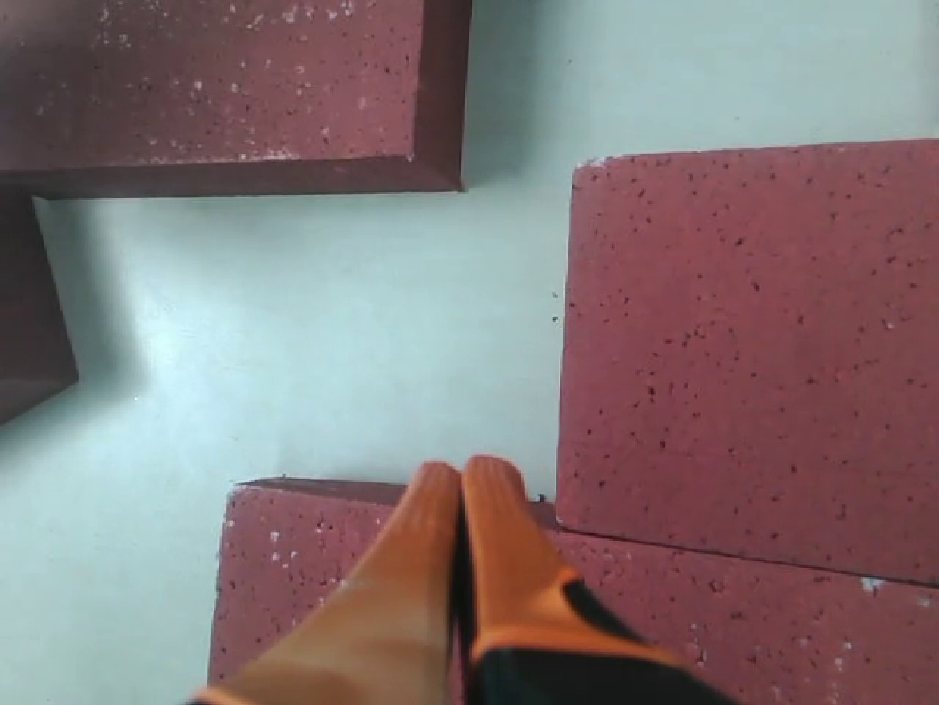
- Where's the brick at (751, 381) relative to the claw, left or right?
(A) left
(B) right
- (B) right
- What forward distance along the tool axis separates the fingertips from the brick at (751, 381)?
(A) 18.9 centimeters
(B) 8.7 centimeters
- (B) 8.7 centimeters
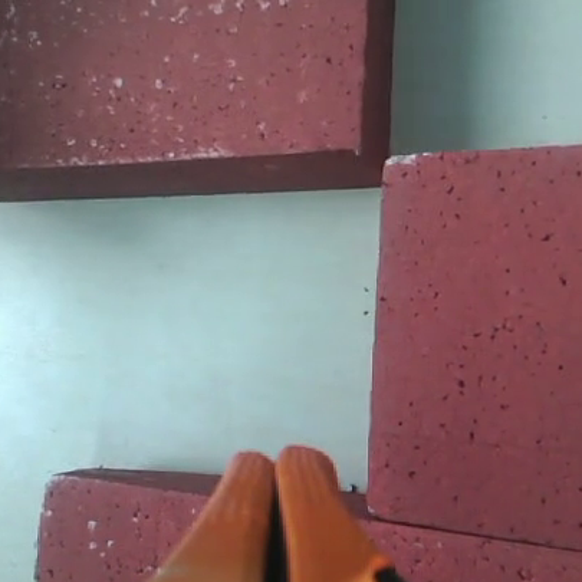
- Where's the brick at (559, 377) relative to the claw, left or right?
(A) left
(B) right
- (B) right
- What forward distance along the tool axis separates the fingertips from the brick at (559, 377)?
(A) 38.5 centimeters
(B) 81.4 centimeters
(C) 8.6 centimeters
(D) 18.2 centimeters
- (C) 8.6 centimeters
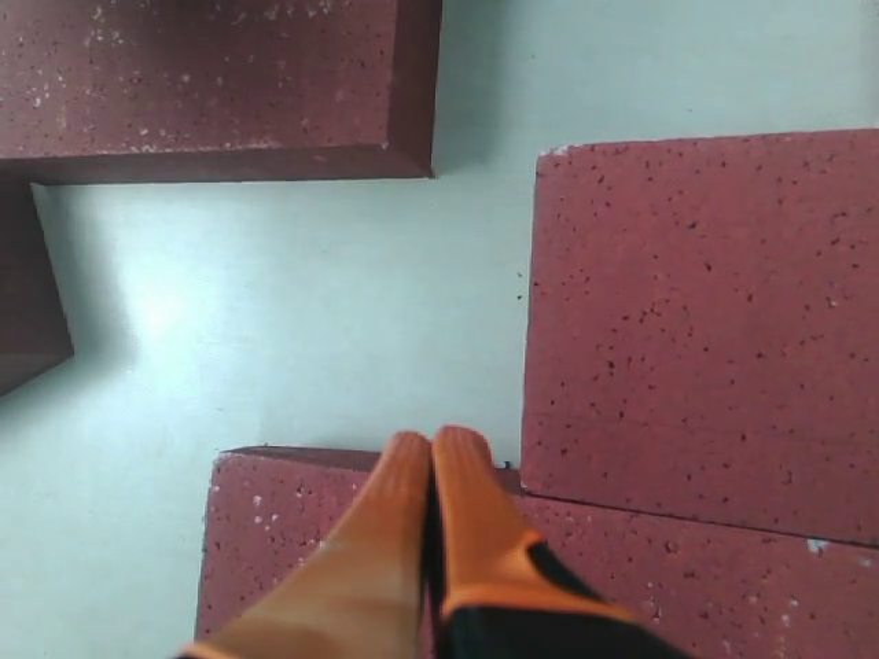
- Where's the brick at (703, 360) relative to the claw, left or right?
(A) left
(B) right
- (B) right
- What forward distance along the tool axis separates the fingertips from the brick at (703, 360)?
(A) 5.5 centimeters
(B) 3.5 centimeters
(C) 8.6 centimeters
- (C) 8.6 centimeters
